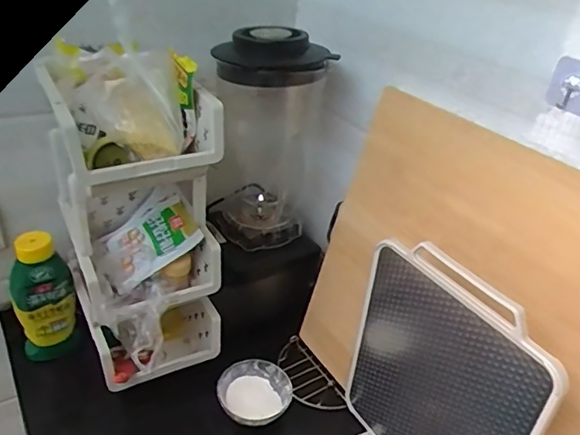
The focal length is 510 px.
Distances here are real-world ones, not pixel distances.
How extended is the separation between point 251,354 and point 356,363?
193mm

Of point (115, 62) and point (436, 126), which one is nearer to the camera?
point (115, 62)

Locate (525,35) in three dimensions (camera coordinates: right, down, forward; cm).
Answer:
(28.4, -21.9, 61.7)

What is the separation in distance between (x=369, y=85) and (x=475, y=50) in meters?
0.237

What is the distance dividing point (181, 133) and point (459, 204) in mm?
392

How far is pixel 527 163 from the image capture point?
1.978ft

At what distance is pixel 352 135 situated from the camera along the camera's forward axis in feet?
3.105

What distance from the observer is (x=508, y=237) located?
630 millimetres

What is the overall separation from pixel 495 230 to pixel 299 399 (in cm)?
44.6

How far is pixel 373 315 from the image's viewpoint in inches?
30.97

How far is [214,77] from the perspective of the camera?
0.839 meters

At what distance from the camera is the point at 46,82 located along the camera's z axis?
642 mm

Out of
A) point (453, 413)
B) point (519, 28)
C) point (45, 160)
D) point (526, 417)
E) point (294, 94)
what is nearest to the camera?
point (526, 417)

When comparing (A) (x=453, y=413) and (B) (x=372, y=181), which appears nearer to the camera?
(A) (x=453, y=413)

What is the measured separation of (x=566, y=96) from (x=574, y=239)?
165 millimetres

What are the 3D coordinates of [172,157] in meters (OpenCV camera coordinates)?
(-0.150, -0.076, 0.654)

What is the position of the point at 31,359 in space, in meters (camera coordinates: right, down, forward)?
(-0.453, 0.249, 0.896)

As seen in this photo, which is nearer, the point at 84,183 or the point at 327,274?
the point at 84,183

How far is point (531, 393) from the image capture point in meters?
0.549

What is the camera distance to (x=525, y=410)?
1.839ft

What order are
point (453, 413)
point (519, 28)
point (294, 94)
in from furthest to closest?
point (294, 94) > point (453, 413) > point (519, 28)

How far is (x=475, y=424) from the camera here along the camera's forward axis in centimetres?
64.1

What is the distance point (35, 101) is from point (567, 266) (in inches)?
28.22
